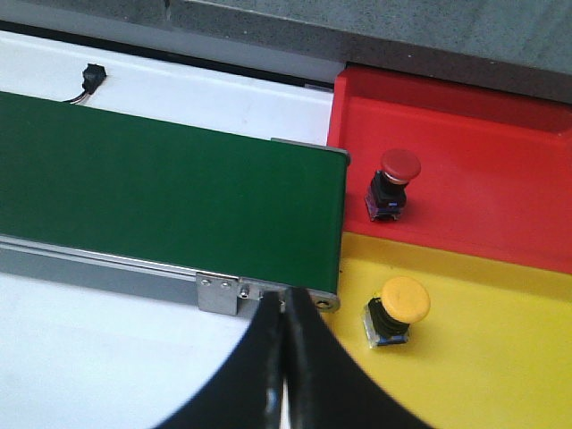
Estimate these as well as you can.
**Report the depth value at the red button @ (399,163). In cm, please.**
41.2 centimeters

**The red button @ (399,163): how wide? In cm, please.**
3.7 centimeters

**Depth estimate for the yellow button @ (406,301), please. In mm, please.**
333 millimeters

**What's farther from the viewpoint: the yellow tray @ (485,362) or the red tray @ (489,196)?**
The red tray

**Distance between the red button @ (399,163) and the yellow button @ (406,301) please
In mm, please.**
137 millimeters

